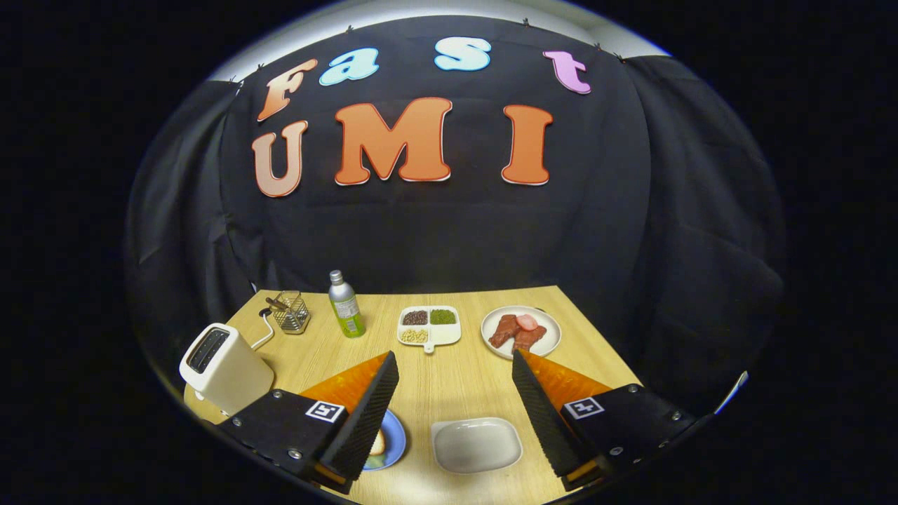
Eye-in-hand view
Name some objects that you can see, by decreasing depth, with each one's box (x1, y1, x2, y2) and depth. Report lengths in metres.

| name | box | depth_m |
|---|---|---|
| orange letter | [502, 105, 553, 185] | 0.639 |
| orange letter | [335, 97, 452, 185] | 0.571 |
| white divided tray | [396, 306, 461, 354] | 0.544 |
| white round plate | [481, 306, 561, 360] | 0.518 |
| metal wire basket | [269, 290, 310, 335] | 0.487 |
| green silver bottle | [328, 270, 366, 338] | 0.472 |

